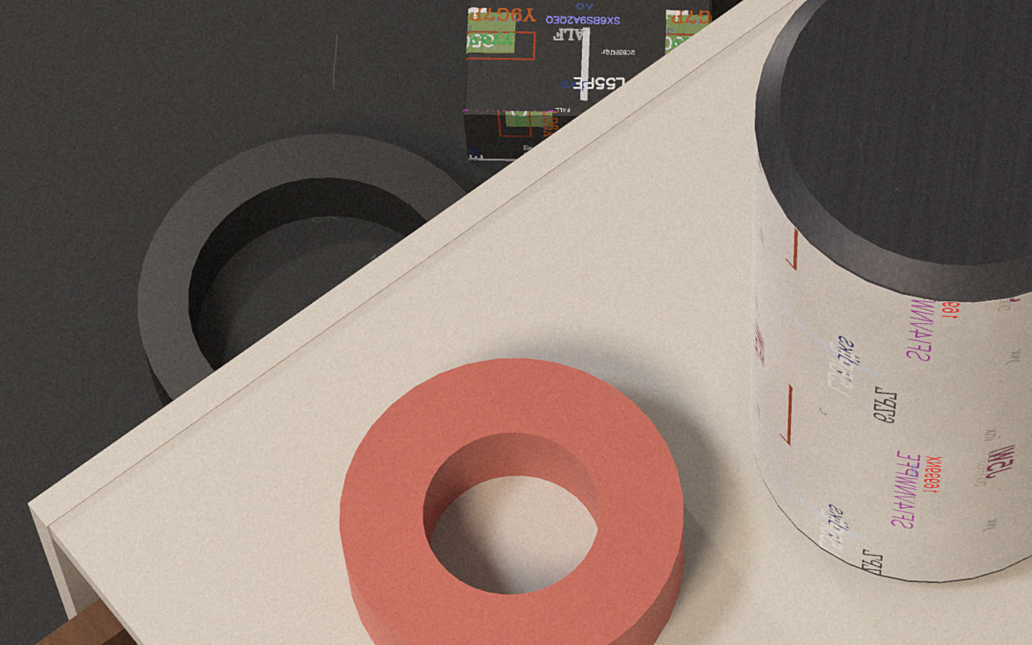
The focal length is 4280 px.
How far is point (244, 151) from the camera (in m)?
1.242
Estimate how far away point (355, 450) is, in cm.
77.7
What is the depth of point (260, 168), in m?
1.239
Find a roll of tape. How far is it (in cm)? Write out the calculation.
Position in the image: (502, 439)
Opposite edges: (340, 501), (682, 501)
Span in the image = 682 - 340 = 342 px
Real span: about 6.2 cm
Distance from the camera = focal length * real span / span in the image = 4280 * 6.2 / 342 = 77.6 cm
